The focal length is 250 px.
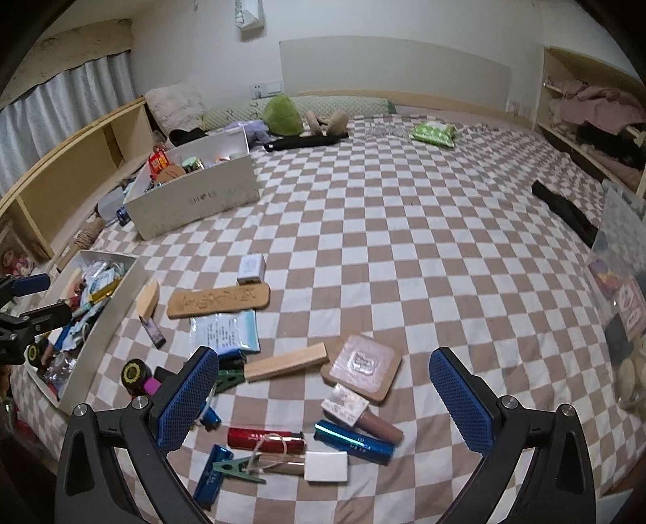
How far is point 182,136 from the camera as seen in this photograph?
0.756 meters

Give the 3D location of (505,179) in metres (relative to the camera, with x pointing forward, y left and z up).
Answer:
(0.518, -0.499, 0.272)

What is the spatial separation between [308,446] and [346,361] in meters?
0.099

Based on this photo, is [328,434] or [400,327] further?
[400,327]

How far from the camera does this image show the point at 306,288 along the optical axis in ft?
1.120

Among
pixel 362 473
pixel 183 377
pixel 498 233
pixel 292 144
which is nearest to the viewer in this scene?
pixel 183 377

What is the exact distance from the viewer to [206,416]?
8.57 inches

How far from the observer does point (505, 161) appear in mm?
592

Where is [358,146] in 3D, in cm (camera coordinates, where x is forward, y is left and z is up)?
(67.3, -10.0, 39.3)

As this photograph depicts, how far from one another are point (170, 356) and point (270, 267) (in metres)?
0.201

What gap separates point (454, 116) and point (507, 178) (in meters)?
0.599

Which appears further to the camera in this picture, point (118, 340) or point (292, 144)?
point (292, 144)

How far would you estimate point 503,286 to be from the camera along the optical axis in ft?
1.011

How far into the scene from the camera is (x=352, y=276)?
1.143 feet

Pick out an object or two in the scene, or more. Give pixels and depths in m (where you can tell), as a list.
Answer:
- wooden shelf (69, 181)
- clear plastic bin (624, 262)
- red tube (265, 438): 0.189 m
- wooden stick (285, 362): 0.255 m
- blue tube (353, 441): 0.199 m
- pink compact (362, 368): 0.246 m

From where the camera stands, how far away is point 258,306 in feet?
1.051

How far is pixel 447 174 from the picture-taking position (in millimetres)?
535

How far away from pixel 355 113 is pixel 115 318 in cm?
109.1
